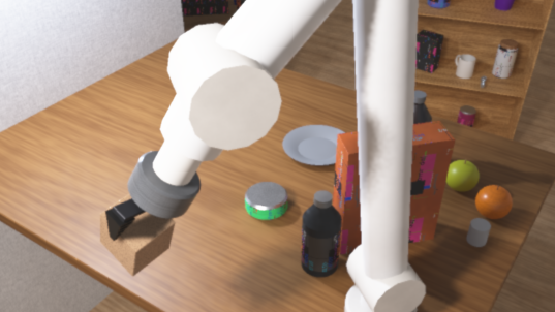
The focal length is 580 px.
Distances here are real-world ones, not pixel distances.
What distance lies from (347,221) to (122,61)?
0.927 meters

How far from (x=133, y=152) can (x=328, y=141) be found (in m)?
0.444

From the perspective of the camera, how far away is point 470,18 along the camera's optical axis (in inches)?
89.72

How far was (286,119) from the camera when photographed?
142.2 centimetres

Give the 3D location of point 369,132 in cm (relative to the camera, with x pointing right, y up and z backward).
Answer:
(10.8, 2.7, -67.8)

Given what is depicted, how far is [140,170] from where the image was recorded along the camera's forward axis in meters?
0.596

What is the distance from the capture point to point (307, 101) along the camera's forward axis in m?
1.489

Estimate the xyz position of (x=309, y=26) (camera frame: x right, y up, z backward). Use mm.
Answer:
(29, 118, -533)

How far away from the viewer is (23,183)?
122.5 cm

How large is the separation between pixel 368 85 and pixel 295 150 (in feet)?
2.194

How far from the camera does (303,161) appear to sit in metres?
1.254

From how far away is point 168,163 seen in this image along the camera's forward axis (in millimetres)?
586

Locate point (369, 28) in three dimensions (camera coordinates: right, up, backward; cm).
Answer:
(9.4, 13.0, -59.5)

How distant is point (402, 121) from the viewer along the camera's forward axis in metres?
0.663

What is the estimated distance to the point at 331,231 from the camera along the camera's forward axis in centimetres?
94.3
